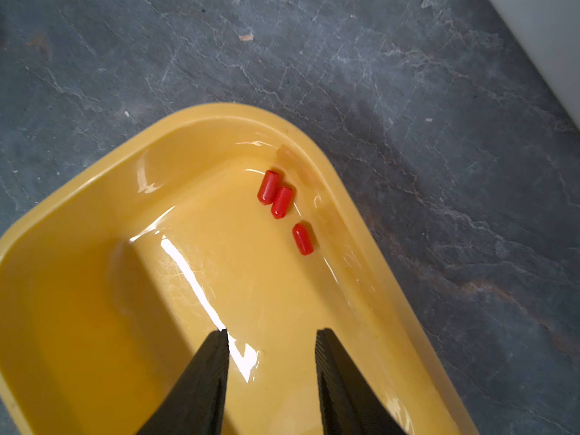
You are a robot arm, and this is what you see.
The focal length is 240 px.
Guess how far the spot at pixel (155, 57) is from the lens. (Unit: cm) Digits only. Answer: 14.8
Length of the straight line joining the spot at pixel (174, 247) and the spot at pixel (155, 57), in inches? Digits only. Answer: 4.5
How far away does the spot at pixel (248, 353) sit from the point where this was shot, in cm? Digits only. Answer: 15.9
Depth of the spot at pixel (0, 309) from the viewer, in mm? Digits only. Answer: 95
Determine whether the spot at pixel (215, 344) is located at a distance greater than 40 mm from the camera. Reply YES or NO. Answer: YES.
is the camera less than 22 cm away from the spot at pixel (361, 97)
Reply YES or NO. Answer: YES.
